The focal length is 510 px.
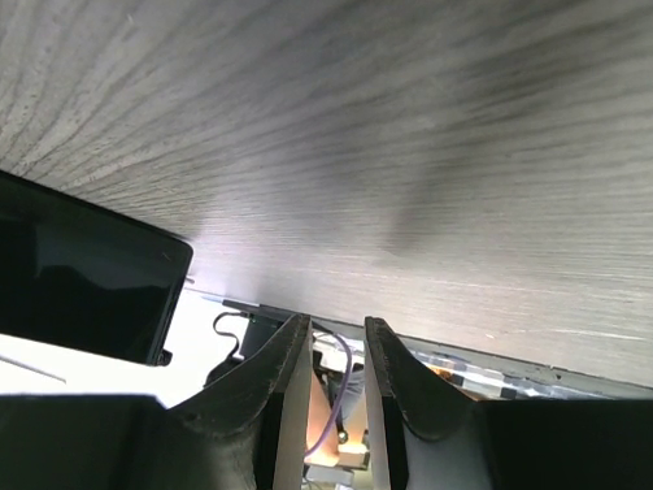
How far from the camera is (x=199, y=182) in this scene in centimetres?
11.3

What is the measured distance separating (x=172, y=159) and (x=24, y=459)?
77mm

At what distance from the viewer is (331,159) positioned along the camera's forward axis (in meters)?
0.077

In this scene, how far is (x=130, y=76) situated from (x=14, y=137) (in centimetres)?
6.9

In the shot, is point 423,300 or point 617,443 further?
point 423,300

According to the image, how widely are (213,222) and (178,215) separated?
0.042 ft

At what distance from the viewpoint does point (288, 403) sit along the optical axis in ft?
0.303

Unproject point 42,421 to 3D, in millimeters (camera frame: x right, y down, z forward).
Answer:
(-19, 12, 34)

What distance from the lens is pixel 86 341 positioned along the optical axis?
0.191m

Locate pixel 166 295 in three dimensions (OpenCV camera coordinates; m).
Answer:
(-0.063, 0.020, 0.203)

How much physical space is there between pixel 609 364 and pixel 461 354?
21.5 cm

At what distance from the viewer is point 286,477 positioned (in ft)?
0.297

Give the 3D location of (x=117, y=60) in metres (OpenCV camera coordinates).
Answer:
(-0.026, -0.023, 0.065)

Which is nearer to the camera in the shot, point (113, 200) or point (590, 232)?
point (590, 232)

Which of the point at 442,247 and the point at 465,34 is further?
the point at 442,247

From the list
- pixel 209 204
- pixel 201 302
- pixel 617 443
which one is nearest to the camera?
pixel 617 443

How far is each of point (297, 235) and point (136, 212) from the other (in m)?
0.070

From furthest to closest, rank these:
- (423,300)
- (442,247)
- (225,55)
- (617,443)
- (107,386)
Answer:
(107,386) → (423,300) → (442,247) → (225,55) → (617,443)

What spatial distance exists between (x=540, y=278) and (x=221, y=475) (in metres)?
0.086

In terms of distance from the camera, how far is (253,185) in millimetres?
103

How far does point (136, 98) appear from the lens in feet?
0.245

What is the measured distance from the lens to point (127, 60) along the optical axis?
0.064 m

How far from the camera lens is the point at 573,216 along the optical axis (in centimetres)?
7.2
